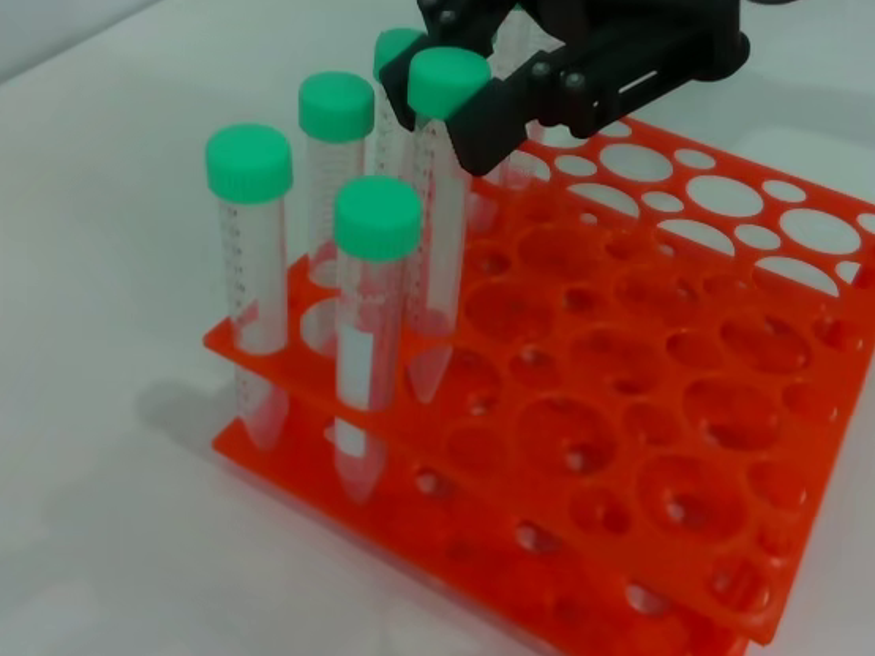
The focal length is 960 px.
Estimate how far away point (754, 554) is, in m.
0.23
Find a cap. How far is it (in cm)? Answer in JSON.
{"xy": [248, 158], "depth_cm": 22.8}
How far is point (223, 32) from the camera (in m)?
0.51
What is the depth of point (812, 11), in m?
0.63
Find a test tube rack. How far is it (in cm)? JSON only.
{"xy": [610, 478], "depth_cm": 24.4}
